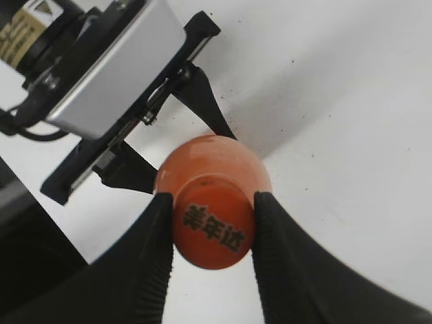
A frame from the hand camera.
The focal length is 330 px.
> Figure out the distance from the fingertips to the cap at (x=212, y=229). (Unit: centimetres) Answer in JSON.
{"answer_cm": 1.0}
